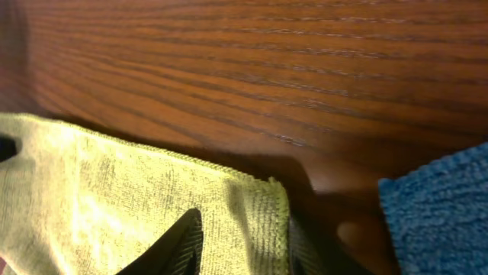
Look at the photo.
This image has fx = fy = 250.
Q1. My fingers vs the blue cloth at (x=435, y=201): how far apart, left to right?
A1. The sideways correction needed to align the end effector with the blue cloth at (x=435, y=201) is 5.5 centimetres right.

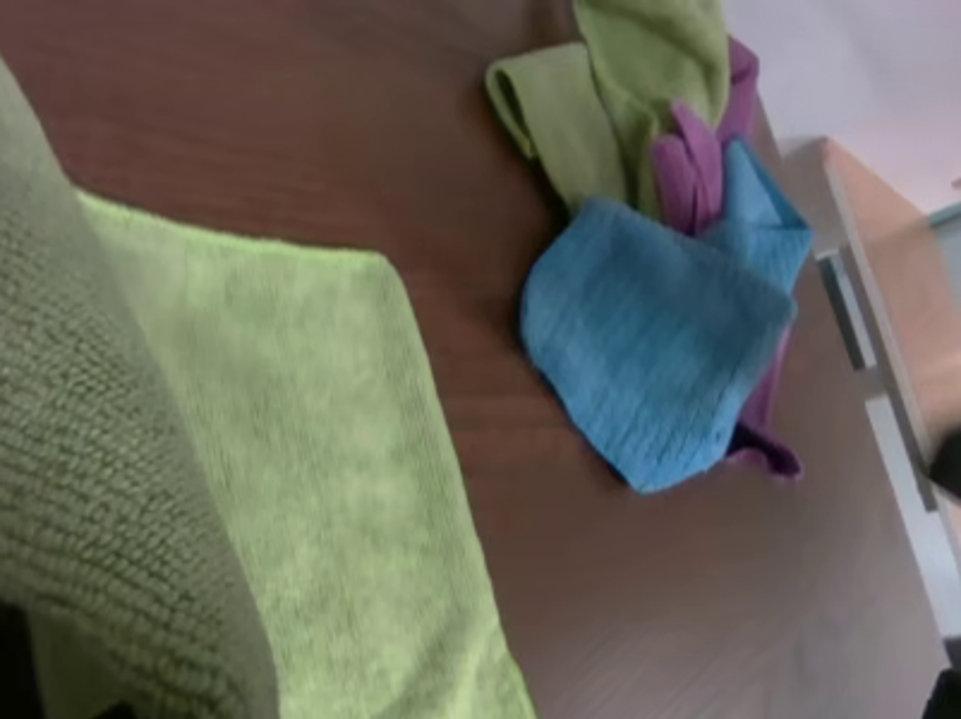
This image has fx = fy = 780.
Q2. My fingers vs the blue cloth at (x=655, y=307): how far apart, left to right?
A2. The sideways correction needed to align the end effector with the blue cloth at (x=655, y=307) is 4.5 centimetres right.

